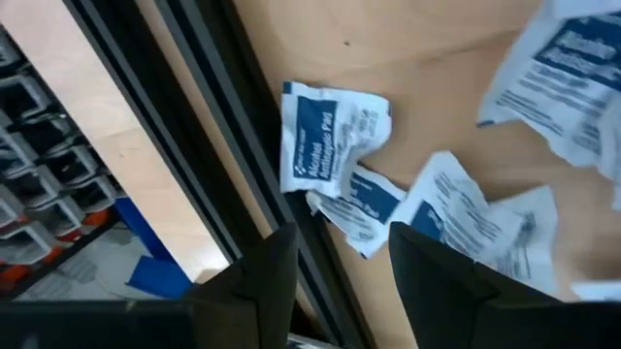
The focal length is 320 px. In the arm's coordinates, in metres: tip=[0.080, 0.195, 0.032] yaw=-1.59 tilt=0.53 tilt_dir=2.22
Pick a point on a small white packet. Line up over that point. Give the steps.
Small white packet: at (337, 122)
Where the gripper would land: (374, 170)
Gap right in the picture ≈ -0.017 m
Gap up in the picture ≈ 0.021 m
Picture right, in the arm's axes = (cos(yaw), sin(yaw)) = (cos(-1.59), sin(-1.59)) = (-0.019, -1.000)
Picture up, in the arm's axes = (-sin(yaw), cos(yaw)) = (1.000, -0.019)
Move = gap right × picture right + gap up × picture up = -0.017 × (-0.019, -1.000) + 0.021 × (1.000, -0.019) = (0.021, 0.017) m
Target = tip + move = (0.080, 0.195) + (0.021, 0.017) = (0.101, 0.212) m
Distance to move = √(0.021² + 0.017²) = 0.027 m
Lined up before moving (within 0.02 m)? 0.027 ≥ 0.02, so no
